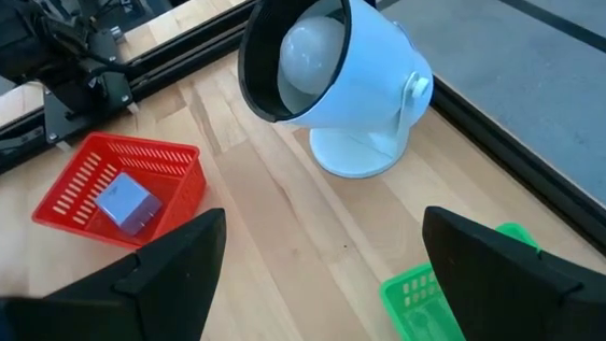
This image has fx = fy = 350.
- straight-line distance the lavender block at pixel <125, 204> to point <191, 235> (centimeters): 32.4
- depth to point <527, 309> (centimeters): 6.6
- the lavender block at pixel <125, 204> distance from viewpoint (centimeters): 36.5
- depth at point <125, 15> (centimeters): 189.5
